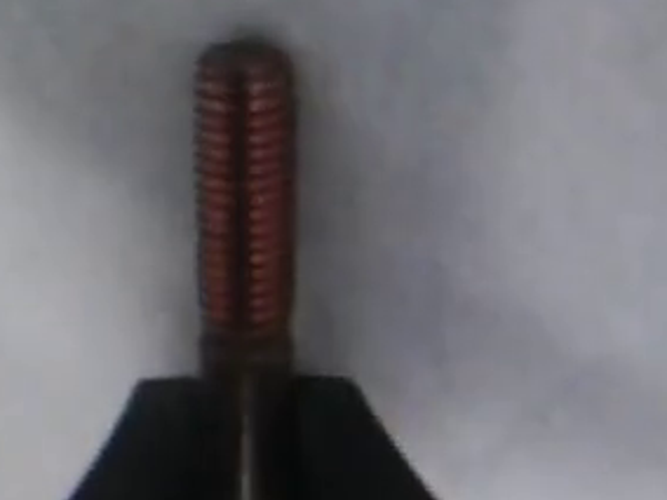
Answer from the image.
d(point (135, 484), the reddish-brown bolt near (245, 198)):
2.7cm
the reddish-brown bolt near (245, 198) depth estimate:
10.4cm
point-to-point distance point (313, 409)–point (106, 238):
3.2cm
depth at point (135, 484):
9.3cm
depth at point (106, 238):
12.4cm
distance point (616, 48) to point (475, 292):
2.8cm
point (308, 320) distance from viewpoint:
12.2cm
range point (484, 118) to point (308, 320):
3.1cm
